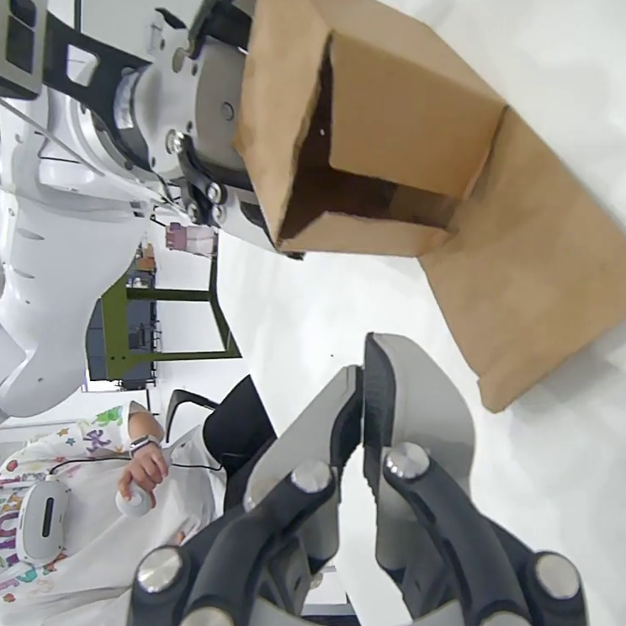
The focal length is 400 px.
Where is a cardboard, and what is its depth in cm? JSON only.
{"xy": [364, 121], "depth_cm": 13.3}
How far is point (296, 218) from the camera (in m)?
0.16
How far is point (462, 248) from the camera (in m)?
0.18
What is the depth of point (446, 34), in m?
0.18
